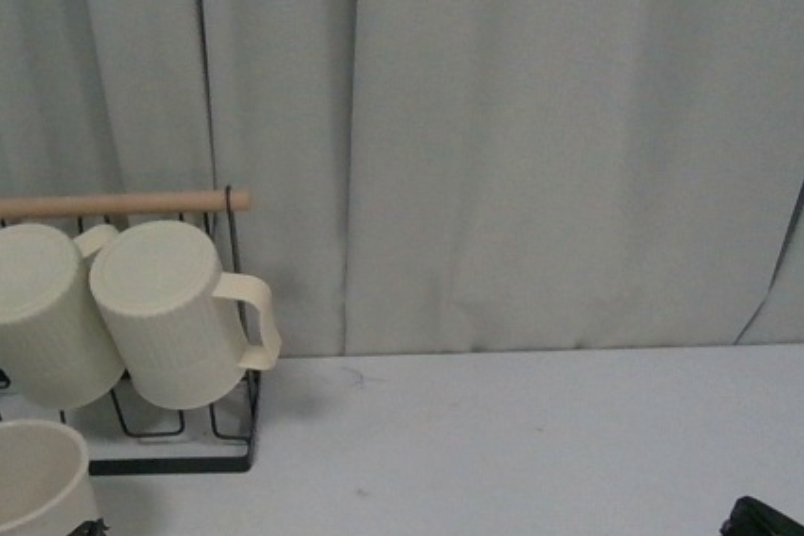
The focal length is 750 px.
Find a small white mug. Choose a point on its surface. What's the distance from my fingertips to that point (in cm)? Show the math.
Where the fingertips would meet: at (382, 525), depth ~ 10.0 cm
Small white mug: at (17, 285), depth ~ 42.5 cm
Forward = object depth - fingertip depth = 42.5 - 10.0 = 32.5 cm
Right of the fingertips ~ -18.1 cm
Down from the fingertips ~ -6.3 cm
Distance = sqrt(forward**2 + right**2 + down**2) = sqrt(32.5**2 + (-18.1)**2 + (-6.3)**2) = 37.7 cm
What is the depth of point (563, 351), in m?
0.657
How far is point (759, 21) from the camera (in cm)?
48.0
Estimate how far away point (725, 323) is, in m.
0.631
